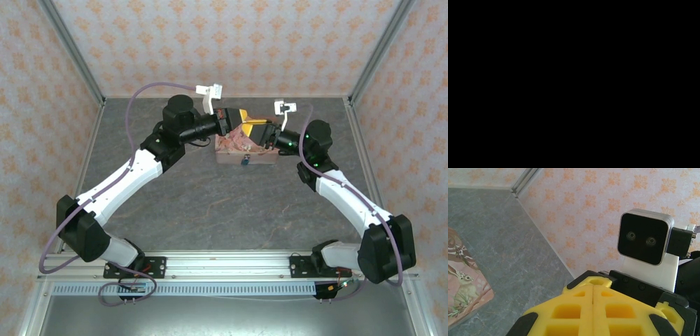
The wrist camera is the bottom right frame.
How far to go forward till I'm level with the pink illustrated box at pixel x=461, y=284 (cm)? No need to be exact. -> 17
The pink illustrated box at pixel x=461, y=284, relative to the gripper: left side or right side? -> left
